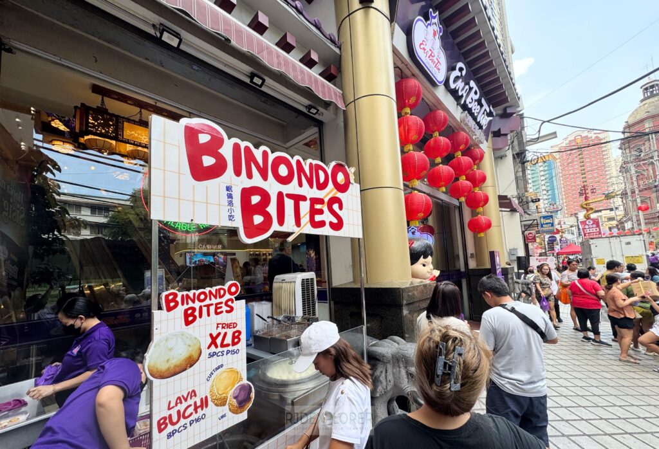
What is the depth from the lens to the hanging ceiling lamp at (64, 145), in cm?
420.7
